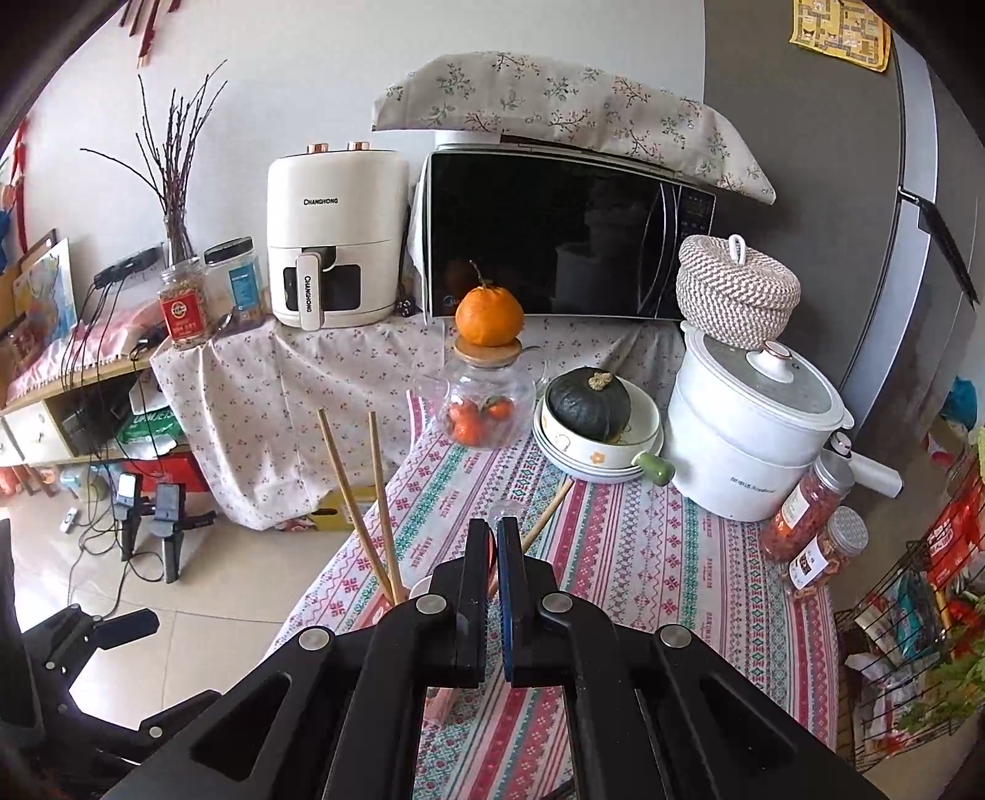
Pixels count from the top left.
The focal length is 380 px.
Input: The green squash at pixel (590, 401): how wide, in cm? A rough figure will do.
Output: 10 cm
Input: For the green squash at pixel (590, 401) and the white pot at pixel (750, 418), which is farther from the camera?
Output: the green squash
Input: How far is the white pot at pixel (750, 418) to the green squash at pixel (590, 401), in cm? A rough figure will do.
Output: 18 cm
